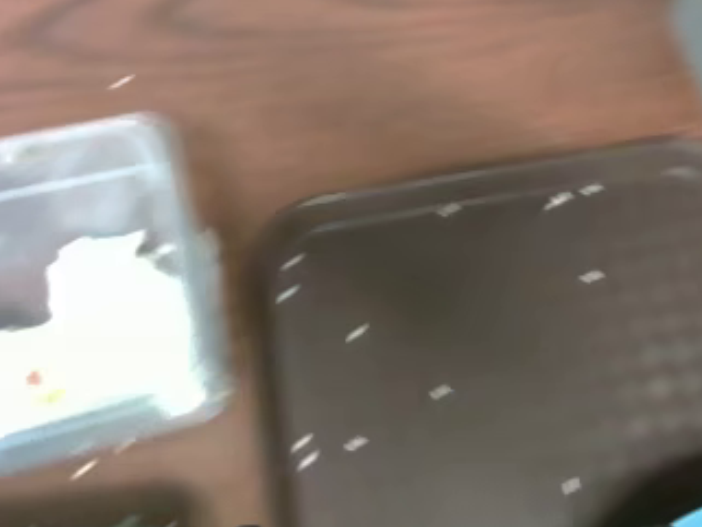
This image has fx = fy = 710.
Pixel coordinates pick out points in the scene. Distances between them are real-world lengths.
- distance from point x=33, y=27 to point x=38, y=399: 25.9 cm
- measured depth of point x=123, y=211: 40.0 cm
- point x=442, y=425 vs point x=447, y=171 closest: point x=442, y=425
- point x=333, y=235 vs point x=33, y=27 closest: point x=333, y=235
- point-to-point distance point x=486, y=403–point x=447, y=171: 14.3 cm
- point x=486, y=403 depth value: 36.5 cm
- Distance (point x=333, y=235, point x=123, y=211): 11.1 cm
